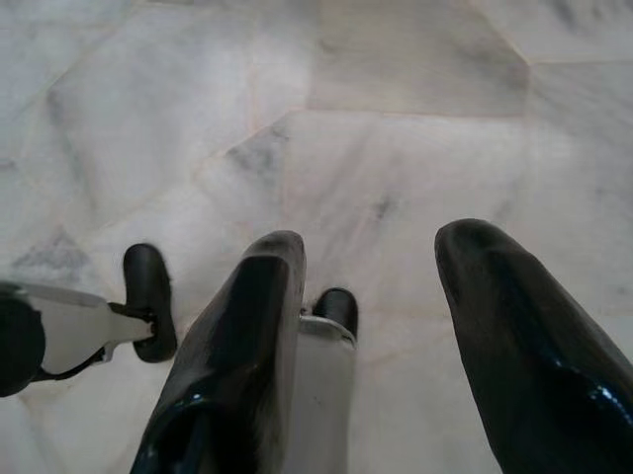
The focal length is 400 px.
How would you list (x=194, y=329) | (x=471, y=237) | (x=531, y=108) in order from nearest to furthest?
(x=194, y=329) < (x=471, y=237) < (x=531, y=108)

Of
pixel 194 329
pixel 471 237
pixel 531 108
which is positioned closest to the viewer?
pixel 194 329

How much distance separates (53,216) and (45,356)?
0.389 metres

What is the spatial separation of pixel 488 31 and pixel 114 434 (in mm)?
854

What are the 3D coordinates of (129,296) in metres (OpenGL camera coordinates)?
(-0.284, -0.100, -0.605)

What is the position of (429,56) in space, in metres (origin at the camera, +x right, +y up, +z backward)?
(0.167, 0.256, -0.588)

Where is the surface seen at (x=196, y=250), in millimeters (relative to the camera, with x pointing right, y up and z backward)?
(-192, -31, -638)

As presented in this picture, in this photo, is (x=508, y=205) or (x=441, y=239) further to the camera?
(x=508, y=205)

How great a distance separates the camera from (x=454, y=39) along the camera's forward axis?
1.918 ft

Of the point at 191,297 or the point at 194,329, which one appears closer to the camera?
the point at 194,329

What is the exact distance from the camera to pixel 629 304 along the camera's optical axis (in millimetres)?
557

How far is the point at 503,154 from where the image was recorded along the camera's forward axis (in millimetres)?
578

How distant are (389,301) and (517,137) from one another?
0.302 m

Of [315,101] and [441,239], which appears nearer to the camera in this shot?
[441,239]

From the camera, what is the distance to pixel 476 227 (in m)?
0.092

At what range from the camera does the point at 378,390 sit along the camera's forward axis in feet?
1.939

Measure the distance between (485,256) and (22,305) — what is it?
1.237 feet

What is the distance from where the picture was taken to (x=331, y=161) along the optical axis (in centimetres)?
60.4

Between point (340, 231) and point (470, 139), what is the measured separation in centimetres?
23.2

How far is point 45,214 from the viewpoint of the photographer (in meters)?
0.660

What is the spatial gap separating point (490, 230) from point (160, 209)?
0.618 m

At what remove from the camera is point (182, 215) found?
633mm

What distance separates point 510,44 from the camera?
578 mm
